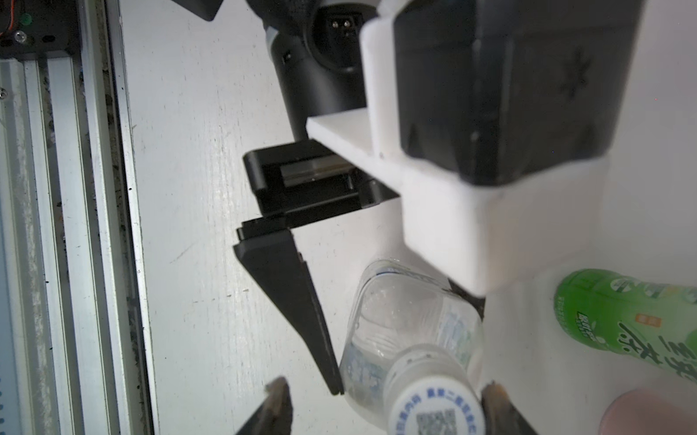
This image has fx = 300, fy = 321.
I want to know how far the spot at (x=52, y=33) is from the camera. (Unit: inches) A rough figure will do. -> It's about 12 in away.
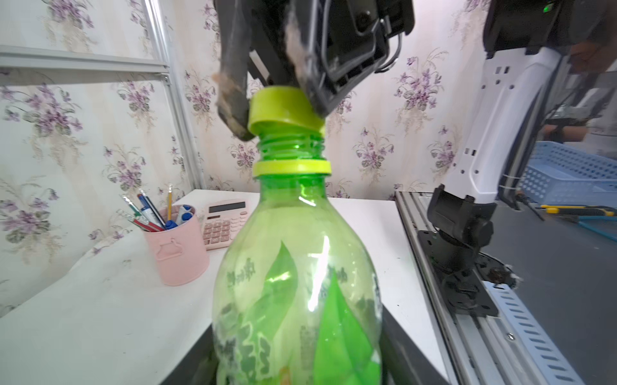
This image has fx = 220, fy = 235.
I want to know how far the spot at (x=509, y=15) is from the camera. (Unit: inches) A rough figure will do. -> It's about 10 in away.
